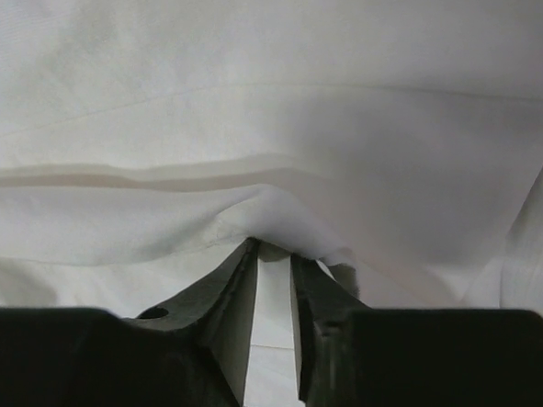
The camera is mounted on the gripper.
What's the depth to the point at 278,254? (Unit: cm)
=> 15.0 cm
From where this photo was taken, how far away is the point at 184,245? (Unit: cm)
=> 15.3 cm
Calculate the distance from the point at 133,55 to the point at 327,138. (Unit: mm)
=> 67 mm
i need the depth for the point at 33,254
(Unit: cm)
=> 16.0 cm
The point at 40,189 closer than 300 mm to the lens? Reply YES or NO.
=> YES
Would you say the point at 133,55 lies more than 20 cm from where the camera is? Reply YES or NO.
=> NO
